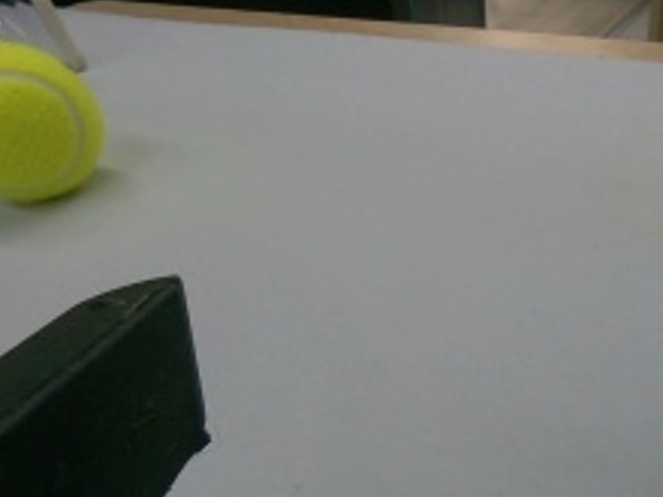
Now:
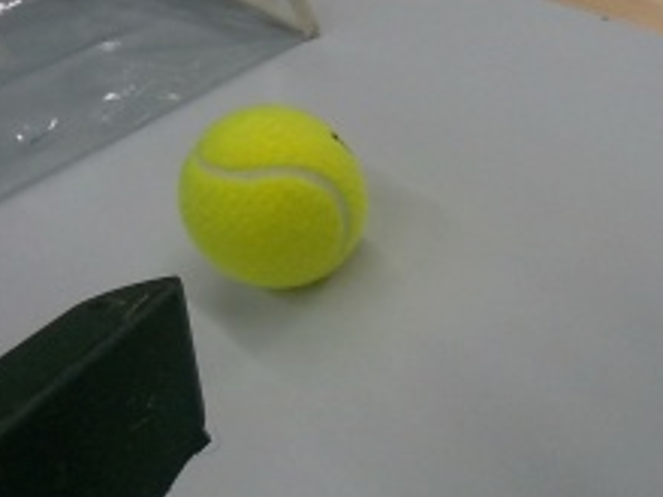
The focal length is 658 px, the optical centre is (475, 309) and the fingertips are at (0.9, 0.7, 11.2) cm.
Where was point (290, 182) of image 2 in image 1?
[17, 83]
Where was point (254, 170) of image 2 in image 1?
out of view
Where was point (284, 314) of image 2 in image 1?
[25, 220]
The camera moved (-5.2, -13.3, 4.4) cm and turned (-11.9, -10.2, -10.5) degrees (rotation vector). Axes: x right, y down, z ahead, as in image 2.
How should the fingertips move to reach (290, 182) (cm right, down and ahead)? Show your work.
Same point in image 1: (17, 83)
Lens distortion: small
Without the rotation = (17, 83) rotated by (11.9, 10.2, 10.5) degrees = (195, -125)
Shift in y = -125 − 182 = -307 px
Pixels from centre = -125 − 309 = -434 px
Depth = (focal length × move down − pixels from centre × move ahead) ÷ shift = (658 × (-13.3) − (-434) × 4.4) ÷ (-307) = (-8751.4 − (-1909.6)) ÷ (-307) = -6841.8 ÷ (-307) = 22.3 cm
Right of the camera = (x − centre x) × depth ÷ focal length = (290 − 475) × 22.3 ÷ 658 = -6.3 cm
Down from the camera = (y − centre y) × depth ÷ focal length = (182 − 309) × 22.3 ÷ 658 = -4.3 cm
Offset = (right, down, depth) − fingertips = (-6.3, -4.3, 22.3) − (0.9, 0.7, 11.2) = (-7.2, -5.0, 11.1) cm
Between the fingers? no
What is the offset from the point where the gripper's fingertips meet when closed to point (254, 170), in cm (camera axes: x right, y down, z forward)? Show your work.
Same point in image 1: out of view, so can't triangulate
Estimated depth ≈ 21.6 cm
Right of the camera = (x − centre x) × depth ÷ focal length = (254 − 475) × 21.6 ÷ 658 = -7.3 cm
Down from the camera = (y − centre y) × depth ÷ focal length = (170 − 309) × 21.6 ÷ 658 = -4.6 cm
Offset = (right, down, depth) − fingertips = (-7.3, -4.6, 21.6) − (0.9, 0.7, 11.2) = (-8.2, -5.3, 10.4) cm
Between the fingers? no
